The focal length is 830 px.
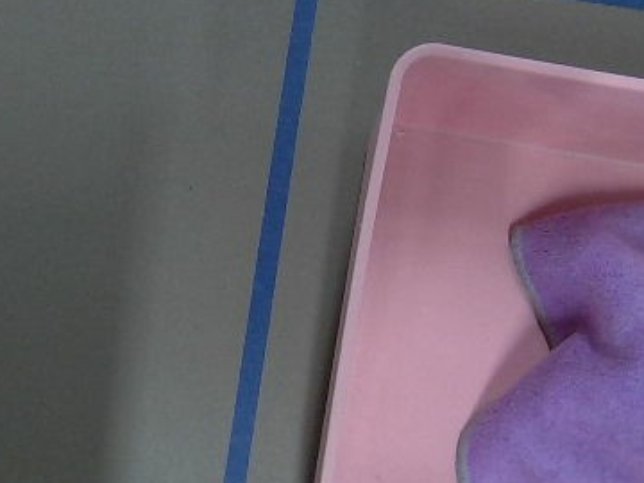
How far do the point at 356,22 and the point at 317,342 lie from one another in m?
0.150

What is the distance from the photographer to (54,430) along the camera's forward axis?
0.372 m

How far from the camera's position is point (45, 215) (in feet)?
1.223

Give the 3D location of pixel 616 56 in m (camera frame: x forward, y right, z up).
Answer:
(0.397, 0.137, 0.087)

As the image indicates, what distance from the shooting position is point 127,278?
0.376 m

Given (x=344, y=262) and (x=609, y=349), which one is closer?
(x=609, y=349)

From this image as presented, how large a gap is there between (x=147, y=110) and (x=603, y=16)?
0.217m

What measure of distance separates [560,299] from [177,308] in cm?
17.0

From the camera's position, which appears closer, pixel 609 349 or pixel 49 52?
pixel 609 349

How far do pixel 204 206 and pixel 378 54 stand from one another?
0.107 metres

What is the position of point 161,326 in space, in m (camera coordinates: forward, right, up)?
(0.377, -0.074, -0.039)

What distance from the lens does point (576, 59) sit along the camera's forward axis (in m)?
0.396

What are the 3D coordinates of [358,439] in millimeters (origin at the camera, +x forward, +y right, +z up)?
(381, 17, -91)

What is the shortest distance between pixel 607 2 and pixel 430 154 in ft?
0.362

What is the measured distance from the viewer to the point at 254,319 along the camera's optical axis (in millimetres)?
381

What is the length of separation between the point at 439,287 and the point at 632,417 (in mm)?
101

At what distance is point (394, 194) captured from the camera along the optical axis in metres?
0.384

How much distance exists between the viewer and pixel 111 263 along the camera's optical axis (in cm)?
37.5

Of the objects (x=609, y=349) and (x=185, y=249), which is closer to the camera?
(x=609, y=349)

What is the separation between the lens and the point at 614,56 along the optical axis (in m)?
0.397

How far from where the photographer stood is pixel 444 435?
0.386 meters
